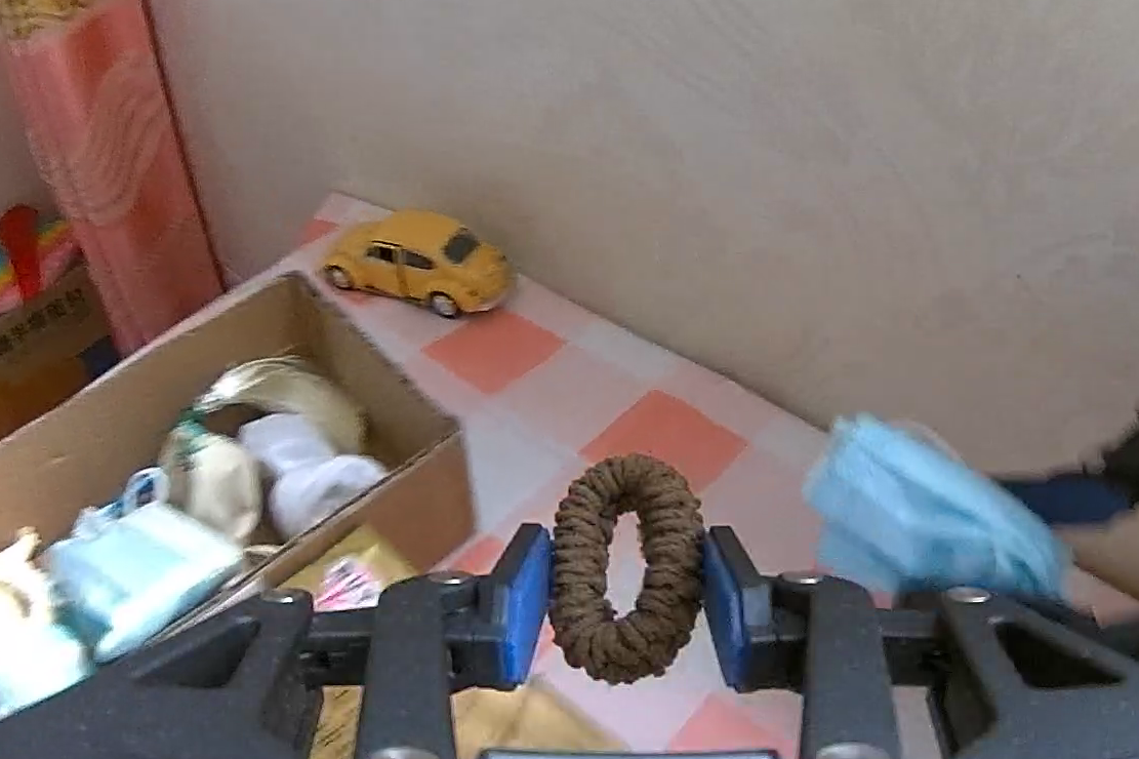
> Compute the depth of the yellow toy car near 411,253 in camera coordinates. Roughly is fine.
about 398 mm
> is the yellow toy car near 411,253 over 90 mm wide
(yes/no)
no
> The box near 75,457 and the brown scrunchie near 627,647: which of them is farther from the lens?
the box
